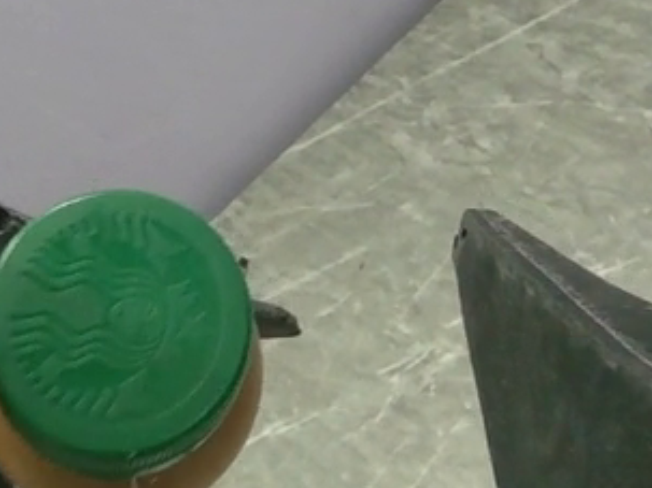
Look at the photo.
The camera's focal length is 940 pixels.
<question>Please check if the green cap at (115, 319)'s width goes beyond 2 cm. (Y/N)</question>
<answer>Y</answer>
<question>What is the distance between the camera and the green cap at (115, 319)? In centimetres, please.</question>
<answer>13.0</answer>
